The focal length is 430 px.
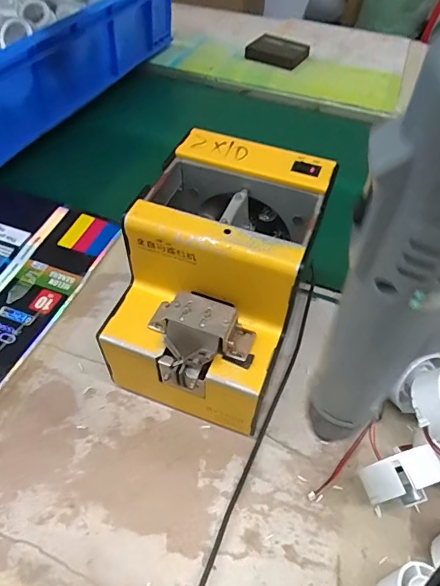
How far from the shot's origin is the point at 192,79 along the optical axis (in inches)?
29.95

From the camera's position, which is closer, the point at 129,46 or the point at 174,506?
the point at 174,506

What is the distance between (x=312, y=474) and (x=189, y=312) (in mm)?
158

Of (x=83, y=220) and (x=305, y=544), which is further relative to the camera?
(x=83, y=220)

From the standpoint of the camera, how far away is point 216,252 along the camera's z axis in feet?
0.91

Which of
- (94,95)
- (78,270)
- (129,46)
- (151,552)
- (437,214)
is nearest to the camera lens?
(437,214)

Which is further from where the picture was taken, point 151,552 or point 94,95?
point 94,95

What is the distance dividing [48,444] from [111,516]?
0.247 ft

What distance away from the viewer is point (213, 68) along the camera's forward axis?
759 mm

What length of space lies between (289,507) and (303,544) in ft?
0.08

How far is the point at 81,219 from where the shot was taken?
481 millimetres

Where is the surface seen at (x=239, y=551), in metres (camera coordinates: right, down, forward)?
(0.013, 0.173, 0.285)

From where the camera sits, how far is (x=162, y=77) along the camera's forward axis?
29.44 inches

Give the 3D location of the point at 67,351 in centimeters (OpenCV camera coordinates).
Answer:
(-13.8, 5.4, 38.6)

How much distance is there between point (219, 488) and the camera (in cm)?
31.2

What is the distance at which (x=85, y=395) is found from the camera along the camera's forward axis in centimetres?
35.7

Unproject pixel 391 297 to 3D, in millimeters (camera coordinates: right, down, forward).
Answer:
(49, 1, 121)

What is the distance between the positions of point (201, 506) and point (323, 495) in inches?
3.52

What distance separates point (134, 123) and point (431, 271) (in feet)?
2.28

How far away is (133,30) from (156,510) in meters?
0.73

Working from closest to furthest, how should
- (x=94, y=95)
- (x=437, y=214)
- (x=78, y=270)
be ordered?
(x=437, y=214) < (x=78, y=270) < (x=94, y=95)

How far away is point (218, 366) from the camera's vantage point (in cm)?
29.2

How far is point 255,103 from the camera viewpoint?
730 mm
